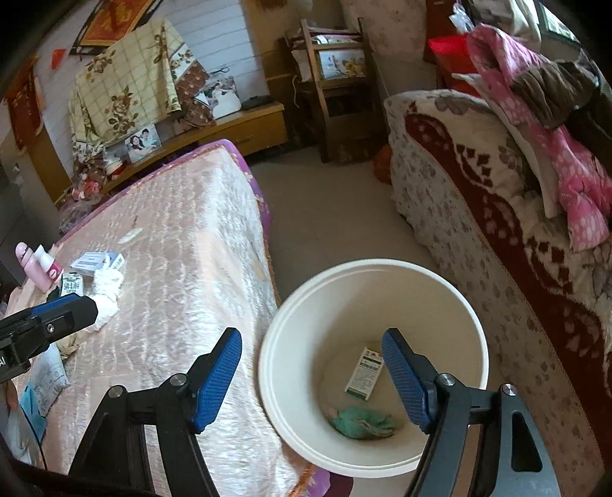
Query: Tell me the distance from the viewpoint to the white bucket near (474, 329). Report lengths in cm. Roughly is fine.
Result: 22cm
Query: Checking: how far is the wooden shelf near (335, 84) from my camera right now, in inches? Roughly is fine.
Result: 38in
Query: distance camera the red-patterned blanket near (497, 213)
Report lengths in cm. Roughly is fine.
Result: 32cm
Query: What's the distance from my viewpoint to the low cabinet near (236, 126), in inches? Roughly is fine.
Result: 45in
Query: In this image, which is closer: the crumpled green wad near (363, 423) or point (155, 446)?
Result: Point (155, 446)
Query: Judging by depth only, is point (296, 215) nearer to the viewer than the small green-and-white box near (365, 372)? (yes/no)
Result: No
